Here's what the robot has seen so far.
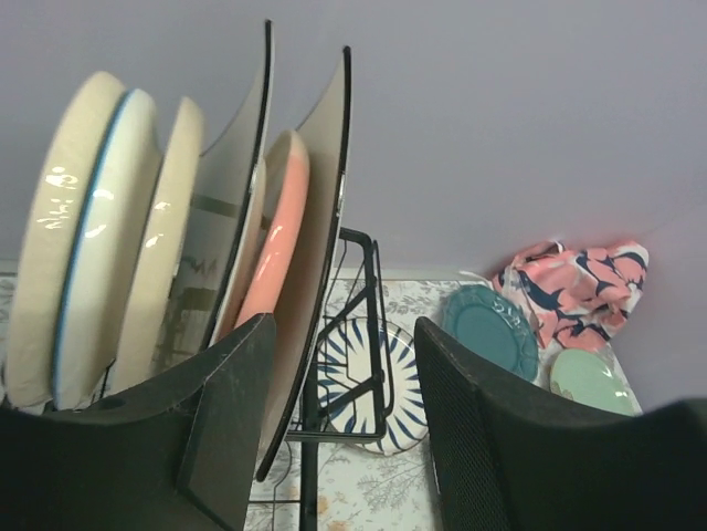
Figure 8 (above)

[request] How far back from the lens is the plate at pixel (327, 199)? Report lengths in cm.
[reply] 20.9 centimetres
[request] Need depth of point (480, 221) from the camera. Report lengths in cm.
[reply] 71.3 centimetres
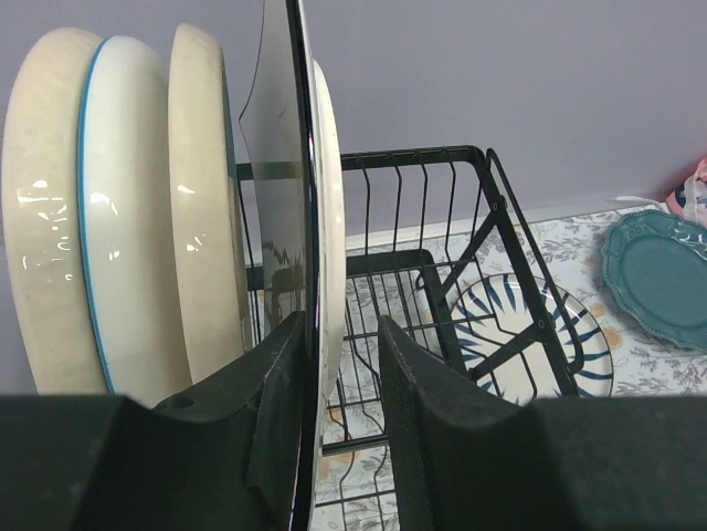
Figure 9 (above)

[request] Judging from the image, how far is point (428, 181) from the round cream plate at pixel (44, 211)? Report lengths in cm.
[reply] 44.9 centimetres
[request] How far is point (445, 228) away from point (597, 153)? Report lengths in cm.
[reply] 21.3 centimetres
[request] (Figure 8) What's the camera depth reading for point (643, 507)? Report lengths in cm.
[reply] 3.7 centimetres
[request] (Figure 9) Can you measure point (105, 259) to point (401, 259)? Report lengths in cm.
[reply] 39.8 centimetres
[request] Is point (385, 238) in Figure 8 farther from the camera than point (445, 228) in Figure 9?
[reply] yes
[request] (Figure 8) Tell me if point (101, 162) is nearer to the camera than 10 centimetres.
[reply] no
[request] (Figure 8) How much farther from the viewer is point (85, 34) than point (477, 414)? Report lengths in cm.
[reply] 26.0 centimetres
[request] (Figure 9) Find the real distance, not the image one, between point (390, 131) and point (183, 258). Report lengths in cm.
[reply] 35.1 centimetres
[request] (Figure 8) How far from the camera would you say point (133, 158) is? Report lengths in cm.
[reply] 20.4 centimetres
